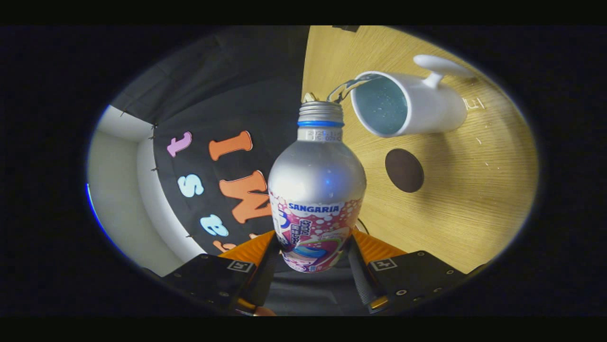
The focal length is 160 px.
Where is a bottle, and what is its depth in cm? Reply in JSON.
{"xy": [317, 178], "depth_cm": 7.9}
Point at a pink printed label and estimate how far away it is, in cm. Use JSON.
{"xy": [313, 226], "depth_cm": 8.9}
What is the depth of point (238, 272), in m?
0.06
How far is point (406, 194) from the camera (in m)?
0.22
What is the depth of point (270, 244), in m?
0.11
